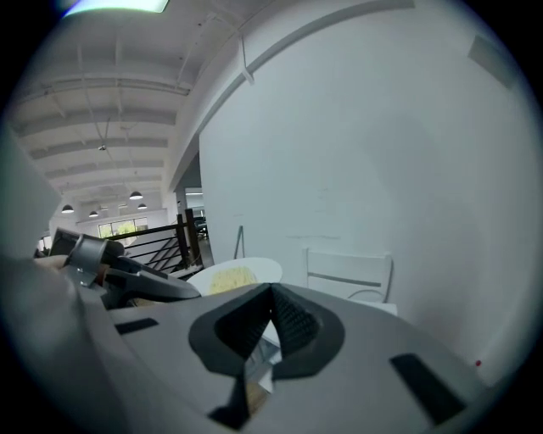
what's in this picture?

A fisheye wrist-camera view of a gripper with dark fingertips in a large white room, with a white chair, a round white surface with something yellowish on it, a dark railing and hanging lamps.

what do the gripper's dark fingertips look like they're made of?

Black rubber or soft plastic

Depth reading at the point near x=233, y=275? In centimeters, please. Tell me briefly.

Close to 18.1 centimeters.

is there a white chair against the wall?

Yes, there's a white chair in front of the white wall.

